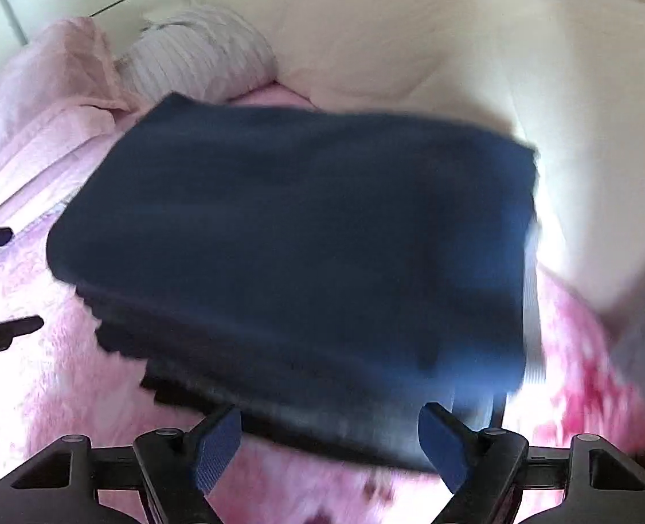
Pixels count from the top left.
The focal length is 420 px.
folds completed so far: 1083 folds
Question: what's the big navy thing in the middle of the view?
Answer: it's a stack of folded dark fabric, maybe clothes.

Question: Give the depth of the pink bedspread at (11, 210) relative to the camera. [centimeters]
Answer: That's 67.0 cm.

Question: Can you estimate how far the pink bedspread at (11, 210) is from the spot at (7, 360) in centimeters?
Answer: They're about 28.1 cm apart.

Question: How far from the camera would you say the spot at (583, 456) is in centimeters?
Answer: It's 7.3 cm away.

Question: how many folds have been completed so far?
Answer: 1083 folds have been completed so far.

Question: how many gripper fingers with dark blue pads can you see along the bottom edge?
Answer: two

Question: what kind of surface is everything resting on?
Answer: a bed with a pink patterned cover

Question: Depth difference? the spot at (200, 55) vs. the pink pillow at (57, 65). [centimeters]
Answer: 16.9 cm farther.

